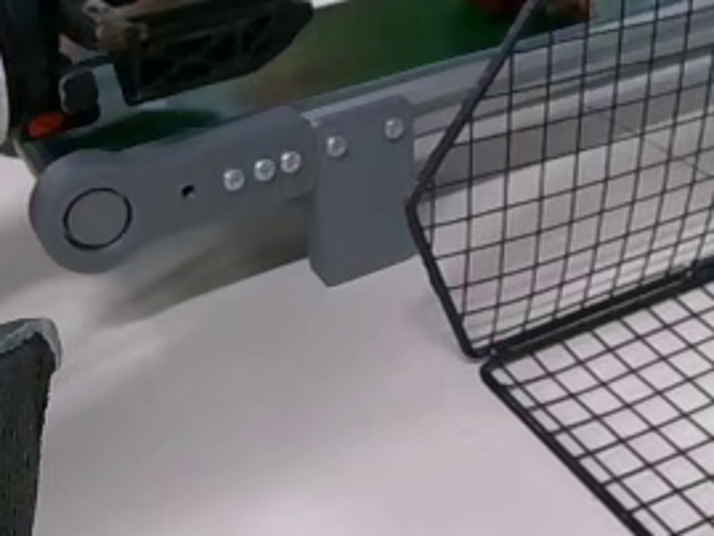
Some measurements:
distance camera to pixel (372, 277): 39.3 centimetres.
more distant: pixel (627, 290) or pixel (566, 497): Pixel (627, 290).
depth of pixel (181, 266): 41.1 centimetres.
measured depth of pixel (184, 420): 33.4 centimetres.
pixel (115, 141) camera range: 32.5 centimetres.
